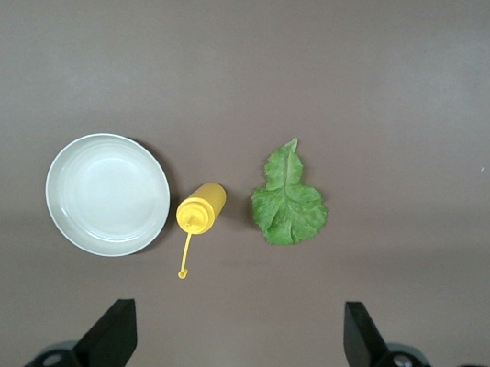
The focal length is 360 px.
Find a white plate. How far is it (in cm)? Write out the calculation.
Location: (106, 190)
Edge pixels: (46, 194), (169, 194)
Apparent size = 169 - 46 = 123 px
True size ≈ 19.7 cm
Depth = focal length * true size / apparent size = 360 * 19.7 / 123 = 57.7 cm
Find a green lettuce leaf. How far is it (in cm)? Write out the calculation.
Location: (290, 211)
Edge pixels: (267, 161), (301, 239)
Apparent size = sqrt((301 - 267)^2 + (239 - 161)^2) = 85 px
True size ≈ 13.9 cm
Depth = focal length * true size / apparent size = 360 * 13.9 / 85 = 58.9 cm
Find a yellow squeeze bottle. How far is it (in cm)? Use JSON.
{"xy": [196, 215], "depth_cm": 43.0}
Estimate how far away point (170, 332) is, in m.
0.618
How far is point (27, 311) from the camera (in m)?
0.617
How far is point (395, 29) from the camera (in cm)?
53.7
